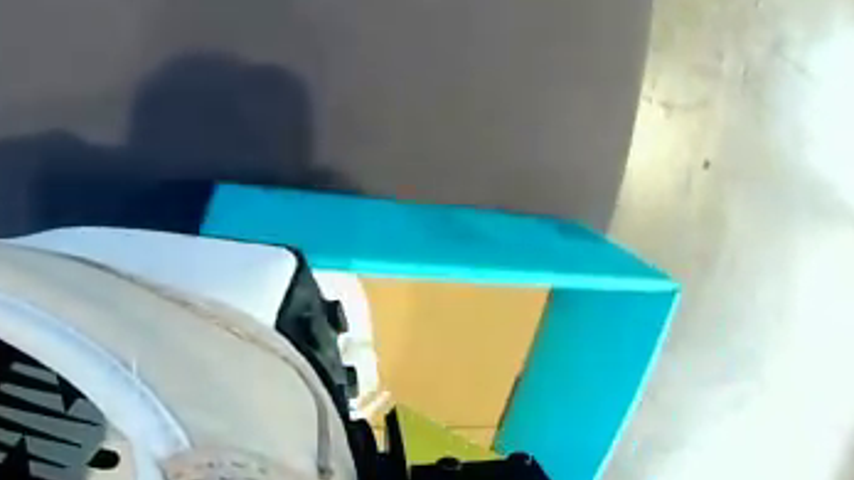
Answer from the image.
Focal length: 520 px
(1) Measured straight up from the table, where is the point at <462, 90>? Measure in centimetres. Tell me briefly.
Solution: It's 0.0cm up.
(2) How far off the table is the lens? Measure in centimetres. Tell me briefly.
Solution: It's 36.8cm up.
